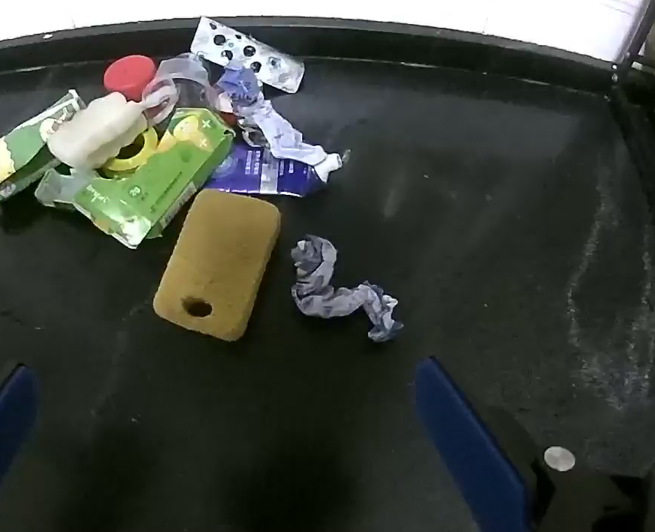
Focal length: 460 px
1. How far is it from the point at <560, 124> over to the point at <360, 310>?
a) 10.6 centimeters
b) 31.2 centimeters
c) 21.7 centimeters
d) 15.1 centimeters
b)
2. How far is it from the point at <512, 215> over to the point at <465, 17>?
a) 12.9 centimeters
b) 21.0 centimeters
b)
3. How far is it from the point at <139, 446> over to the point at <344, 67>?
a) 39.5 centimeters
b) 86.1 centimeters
a)
